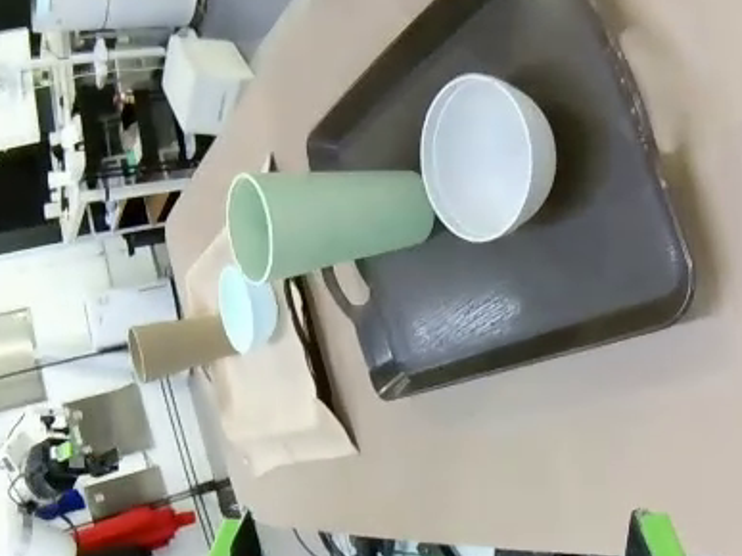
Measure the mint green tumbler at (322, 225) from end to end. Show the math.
True size ≈ 17.1 cm
Edges: (229, 227), (432, 224)
Size in the image = sqrt((432 - 229)^2 + (227 - 224)^2) = 203 px
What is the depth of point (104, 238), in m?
4.354
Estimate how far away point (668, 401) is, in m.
0.448
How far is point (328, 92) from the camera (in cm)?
69.2
